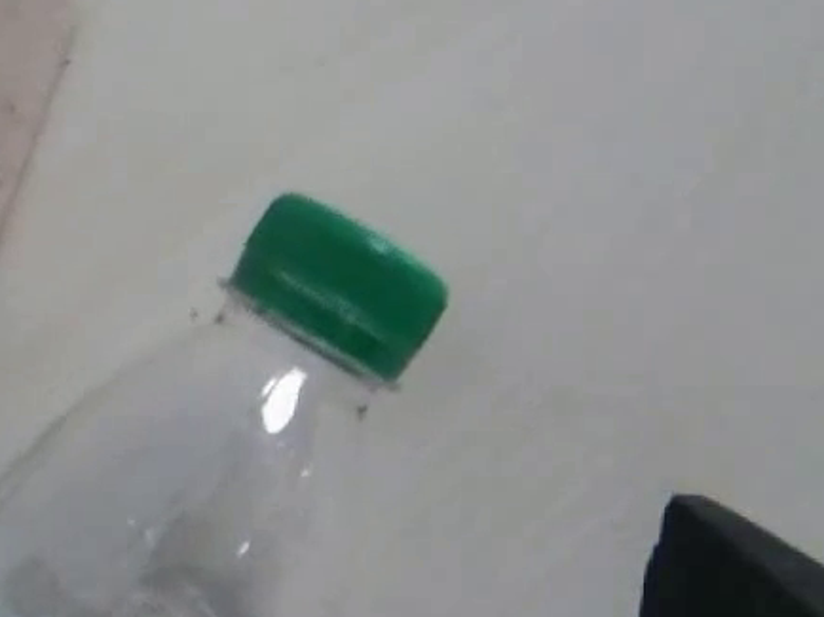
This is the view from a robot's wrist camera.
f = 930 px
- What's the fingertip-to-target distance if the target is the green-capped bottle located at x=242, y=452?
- 6.0 centimetres
